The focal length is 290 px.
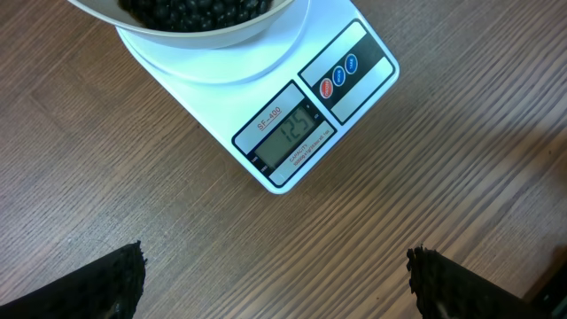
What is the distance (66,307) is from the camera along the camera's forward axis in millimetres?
62

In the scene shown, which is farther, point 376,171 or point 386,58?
point 376,171

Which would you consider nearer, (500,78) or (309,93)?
(309,93)

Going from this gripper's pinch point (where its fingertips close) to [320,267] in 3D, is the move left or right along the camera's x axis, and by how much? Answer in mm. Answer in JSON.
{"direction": "right", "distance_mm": 33}

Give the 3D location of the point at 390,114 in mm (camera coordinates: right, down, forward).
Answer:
(95, -41, 259)

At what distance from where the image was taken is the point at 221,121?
21.5cm

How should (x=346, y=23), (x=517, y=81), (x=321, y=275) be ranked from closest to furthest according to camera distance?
(x=346, y=23) < (x=321, y=275) < (x=517, y=81)

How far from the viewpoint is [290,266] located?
0.251 metres

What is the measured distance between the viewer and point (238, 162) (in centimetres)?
24.2

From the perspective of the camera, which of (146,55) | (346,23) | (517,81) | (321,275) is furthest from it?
(517,81)

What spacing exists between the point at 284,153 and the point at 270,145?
13 mm

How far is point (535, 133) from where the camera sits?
0.921 ft

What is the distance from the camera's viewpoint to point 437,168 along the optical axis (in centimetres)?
26.7

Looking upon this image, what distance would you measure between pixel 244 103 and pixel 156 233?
0.422 feet

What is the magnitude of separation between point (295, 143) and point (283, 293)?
5.22 inches

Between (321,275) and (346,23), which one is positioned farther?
(321,275)

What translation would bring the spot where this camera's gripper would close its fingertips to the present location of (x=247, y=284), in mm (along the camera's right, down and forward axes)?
(-31, 73, 151)

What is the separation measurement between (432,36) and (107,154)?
0.983 ft

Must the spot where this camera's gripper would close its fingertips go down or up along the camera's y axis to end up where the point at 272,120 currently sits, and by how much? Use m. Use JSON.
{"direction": "up", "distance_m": 0.065}

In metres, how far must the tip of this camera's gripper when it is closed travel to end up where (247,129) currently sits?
0.139

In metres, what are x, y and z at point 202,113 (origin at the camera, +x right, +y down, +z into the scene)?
(-0.061, -0.034, 0.213)

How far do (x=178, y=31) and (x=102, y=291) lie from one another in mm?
166

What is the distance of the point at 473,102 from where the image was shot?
0.886ft

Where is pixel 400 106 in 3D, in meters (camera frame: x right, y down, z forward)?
(0.105, -0.049, 0.260)

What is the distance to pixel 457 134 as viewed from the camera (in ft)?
0.882

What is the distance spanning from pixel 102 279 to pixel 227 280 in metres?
0.185

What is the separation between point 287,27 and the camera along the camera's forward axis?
0.679 ft
